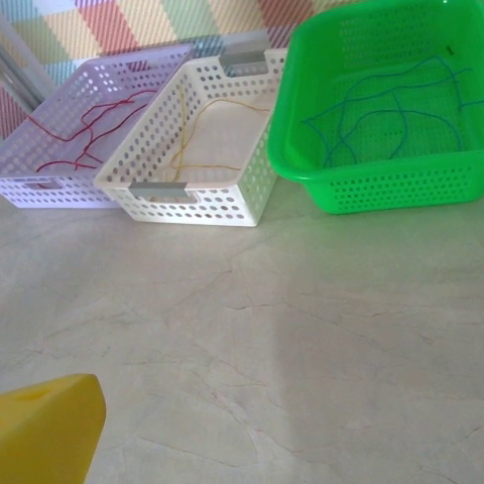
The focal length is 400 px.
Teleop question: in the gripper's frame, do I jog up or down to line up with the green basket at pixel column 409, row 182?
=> Shift down.
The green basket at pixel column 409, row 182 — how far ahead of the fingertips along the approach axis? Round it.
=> 12 in in the pointing direction.
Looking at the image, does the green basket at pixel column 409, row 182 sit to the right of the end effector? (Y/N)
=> Y.
